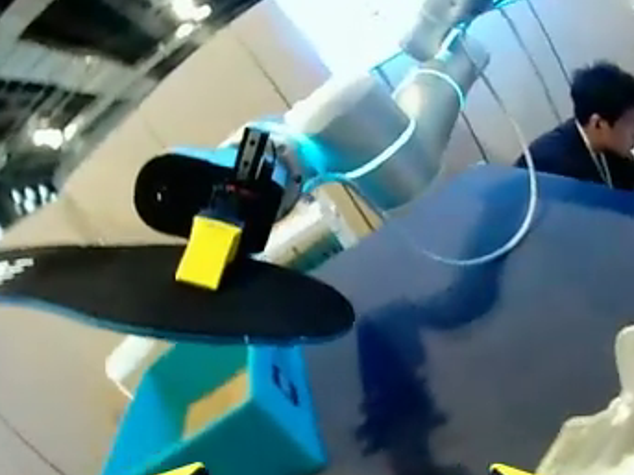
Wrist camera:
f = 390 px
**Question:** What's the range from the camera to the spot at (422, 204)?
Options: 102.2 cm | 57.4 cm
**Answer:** 102.2 cm

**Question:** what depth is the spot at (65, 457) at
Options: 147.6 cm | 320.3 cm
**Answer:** 147.6 cm

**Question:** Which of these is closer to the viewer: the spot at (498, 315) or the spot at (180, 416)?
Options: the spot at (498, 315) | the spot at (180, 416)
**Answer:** the spot at (498, 315)

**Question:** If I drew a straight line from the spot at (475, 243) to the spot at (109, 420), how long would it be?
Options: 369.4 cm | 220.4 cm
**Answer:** 220.4 cm

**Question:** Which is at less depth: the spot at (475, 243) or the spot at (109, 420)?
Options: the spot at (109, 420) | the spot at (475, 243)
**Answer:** the spot at (475, 243)

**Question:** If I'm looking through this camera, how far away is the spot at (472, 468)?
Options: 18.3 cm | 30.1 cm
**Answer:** 30.1 cm

